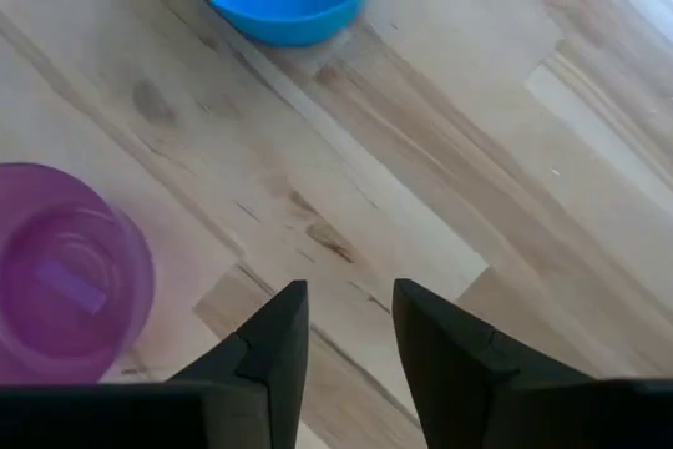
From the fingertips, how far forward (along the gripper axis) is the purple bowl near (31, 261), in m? 0.11
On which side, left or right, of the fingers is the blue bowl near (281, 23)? left
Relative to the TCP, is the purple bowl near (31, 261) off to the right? no
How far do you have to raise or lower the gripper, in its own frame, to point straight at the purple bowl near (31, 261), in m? 0.04 down
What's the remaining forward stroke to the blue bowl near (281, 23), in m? 0.12
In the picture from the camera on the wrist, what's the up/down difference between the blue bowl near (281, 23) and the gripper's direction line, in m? 0.08 up
